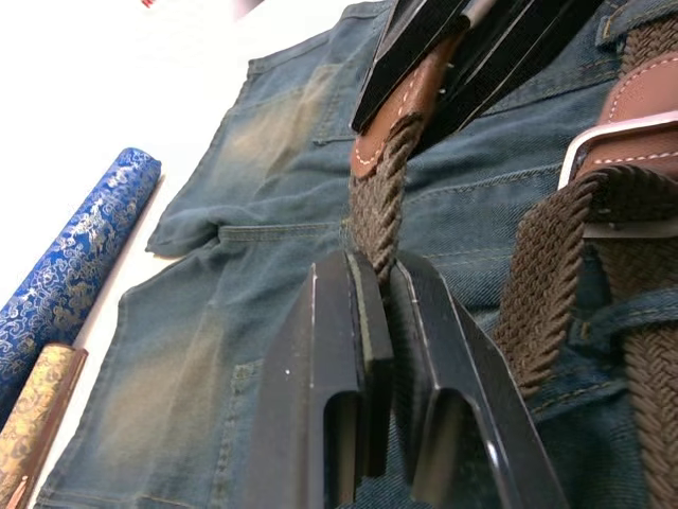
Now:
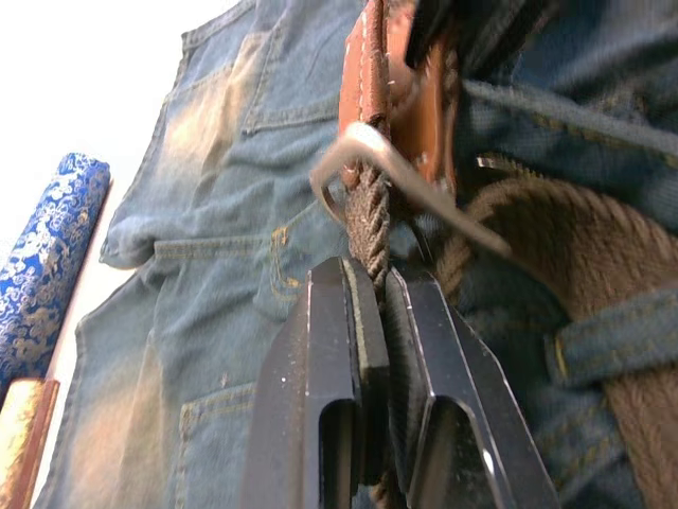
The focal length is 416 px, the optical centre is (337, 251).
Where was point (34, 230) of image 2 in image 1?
[88, 211]
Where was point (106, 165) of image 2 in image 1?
[159, 164]
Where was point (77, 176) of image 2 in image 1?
[133, 169]
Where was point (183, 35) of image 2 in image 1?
[250, 62]
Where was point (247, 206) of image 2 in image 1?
[313, 198]
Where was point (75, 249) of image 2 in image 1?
[120, 234]
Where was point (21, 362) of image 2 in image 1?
[56, 328]
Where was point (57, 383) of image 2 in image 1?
[86, 352]
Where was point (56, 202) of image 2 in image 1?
[111, 189]
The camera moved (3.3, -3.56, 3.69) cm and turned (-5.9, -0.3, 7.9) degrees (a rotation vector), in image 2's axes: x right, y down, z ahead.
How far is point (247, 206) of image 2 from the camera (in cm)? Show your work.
Same point in image 1: (313, 198)
Lens distortion: small
Corrected for the turn = (313, 198) rotated by (5.9, 0.3, -7.9) degrees = (305, 158)
Shift in x = 305 − 247 = 58 px
Pixels from centre = 305 − 337 = -32 px
Depth = (focal length × move right − pixels from centre × move ahead) ÷ shift = (416 × 3.3 − (-32) × 3.69) ÷ 58 = (1372.8 − (-118.08)) ÷ 58 = 1490.88 ÷ 58 = 25.7 cm
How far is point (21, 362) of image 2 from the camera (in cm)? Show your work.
Same point in image 1: (56, 328)
Lens distortion: small
Corrected for the turn = (56, 328) rotated by (5.9, 0.3, -7.9) degrees = (74, 321)
Shift in x = 74 − 21 = 53 px
Pixels from centre = 74 − 337 = -263 px
Depth = (focal length × move right − pixels from centre × move ahead) ÷ shift = (416 × 3.3 − (-263) × 3.69) ÷ 53 = (1372.8 − (-970.47)) ÷ 53 = 2343.27 ÷ 53 = 44.2 cm
